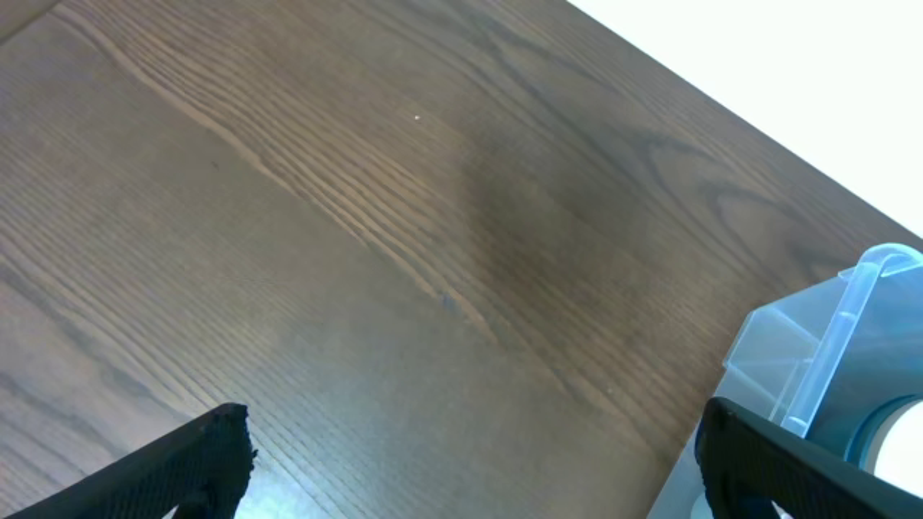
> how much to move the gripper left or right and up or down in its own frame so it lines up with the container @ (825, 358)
right 0.226 m and down 0.110 m
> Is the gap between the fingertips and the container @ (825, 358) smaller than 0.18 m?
no
